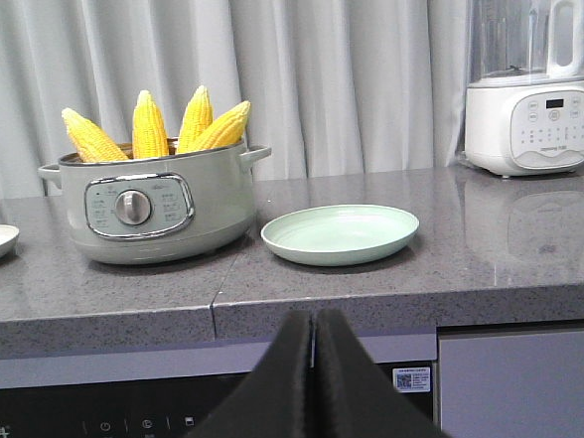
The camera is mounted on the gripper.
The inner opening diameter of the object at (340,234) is 7 inches.
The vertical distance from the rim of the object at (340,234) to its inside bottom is 1 inch.
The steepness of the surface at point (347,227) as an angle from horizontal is 9 deg.
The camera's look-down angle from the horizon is 16 deg.
